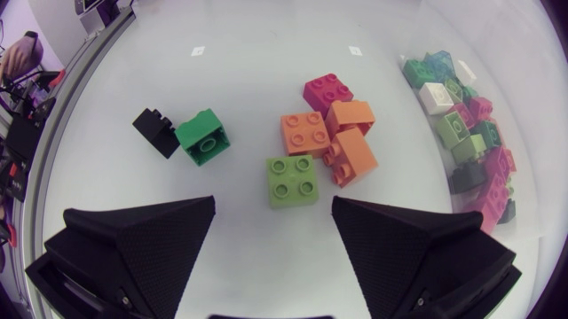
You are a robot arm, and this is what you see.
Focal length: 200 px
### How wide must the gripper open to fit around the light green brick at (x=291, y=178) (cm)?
It measures about 3.1 cm.

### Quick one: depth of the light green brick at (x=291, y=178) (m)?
Depth: 0.129 m.

